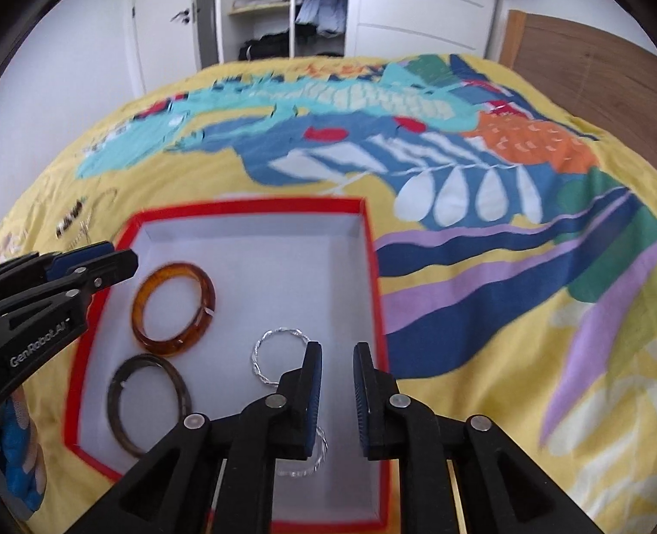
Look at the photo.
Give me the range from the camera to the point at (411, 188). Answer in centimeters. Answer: The camera is 25.1 centimeters from the point at (411, 188).
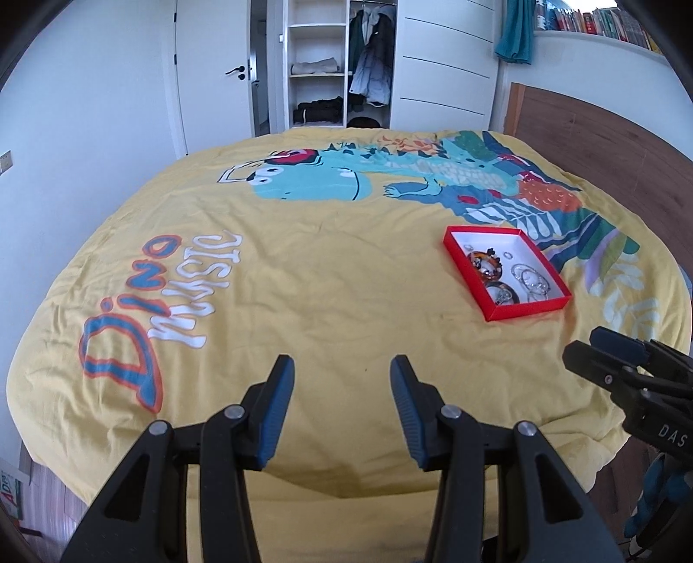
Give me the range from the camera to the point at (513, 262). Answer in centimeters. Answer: The camera is 46.6 centimeters from the point at (513, 262).
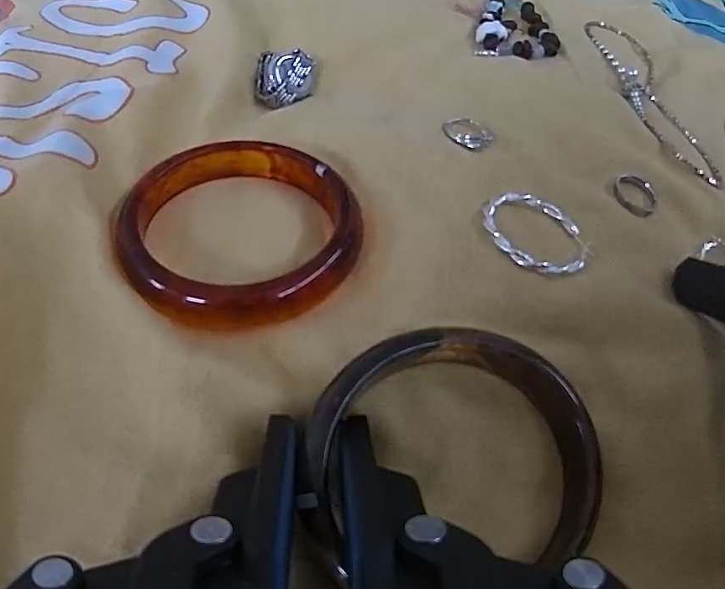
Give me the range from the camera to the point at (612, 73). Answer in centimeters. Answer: The camera is 24.9 centimeters from the point at (612, 73).
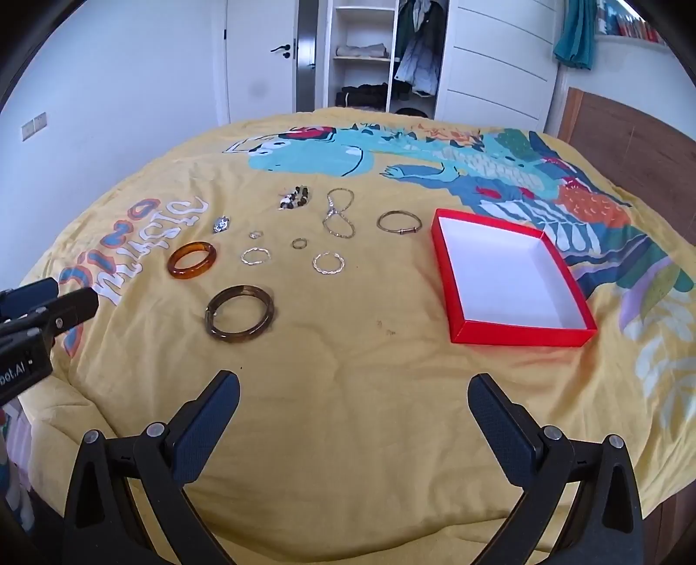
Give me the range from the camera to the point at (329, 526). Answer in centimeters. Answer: The camera is 14.1 centimeters from the point at (329, 526).
